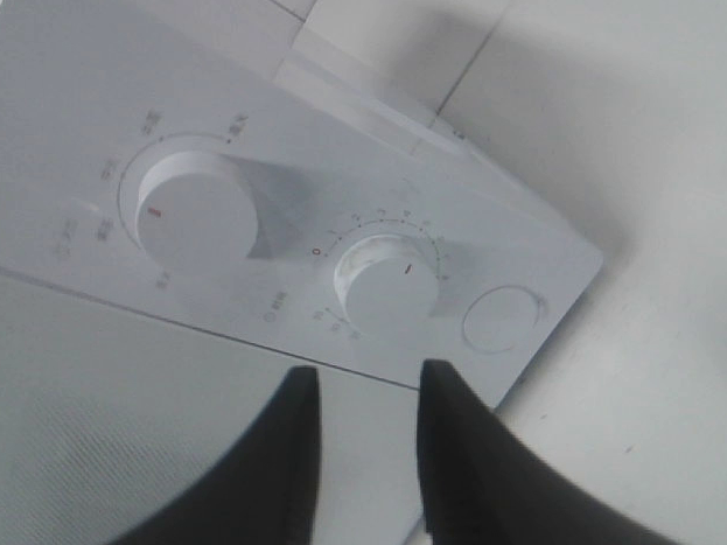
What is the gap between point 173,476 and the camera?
25.1 cm

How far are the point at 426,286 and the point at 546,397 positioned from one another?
10.4 centimetres

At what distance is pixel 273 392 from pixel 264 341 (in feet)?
0.41

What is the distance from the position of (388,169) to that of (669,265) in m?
0.13

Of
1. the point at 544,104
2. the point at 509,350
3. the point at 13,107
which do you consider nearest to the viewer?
the point at 13,107

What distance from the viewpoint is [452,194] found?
210 millimetres

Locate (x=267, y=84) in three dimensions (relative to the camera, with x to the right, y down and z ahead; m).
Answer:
(-0.029, -0.057, 0.177)

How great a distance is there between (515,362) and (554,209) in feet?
0.32

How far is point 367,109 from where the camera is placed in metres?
0.23

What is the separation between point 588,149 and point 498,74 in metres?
0.13

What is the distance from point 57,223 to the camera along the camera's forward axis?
186 mm

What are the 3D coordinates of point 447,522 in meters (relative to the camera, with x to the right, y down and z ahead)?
(0.014, 0.040, 0.097)

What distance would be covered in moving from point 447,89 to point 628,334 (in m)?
0.28

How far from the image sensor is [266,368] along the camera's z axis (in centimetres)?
23.2

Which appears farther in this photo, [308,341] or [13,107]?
[308,341]

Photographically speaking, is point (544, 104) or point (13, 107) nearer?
point (13, 107)

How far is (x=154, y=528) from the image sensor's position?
6.4cm

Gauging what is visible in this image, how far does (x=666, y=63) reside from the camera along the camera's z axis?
0.977 ft

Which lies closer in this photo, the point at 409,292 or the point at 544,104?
the point at 409,292

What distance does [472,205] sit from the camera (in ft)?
0.70

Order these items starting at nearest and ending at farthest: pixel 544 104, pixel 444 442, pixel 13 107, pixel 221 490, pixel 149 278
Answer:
pixel 221 490, pixel 444 442, pixel 13 107, pixel 149 278, pixel 544 104

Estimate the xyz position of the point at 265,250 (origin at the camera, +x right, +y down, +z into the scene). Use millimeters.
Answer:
(-34, -8, 203)

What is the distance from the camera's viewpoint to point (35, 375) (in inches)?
8.37
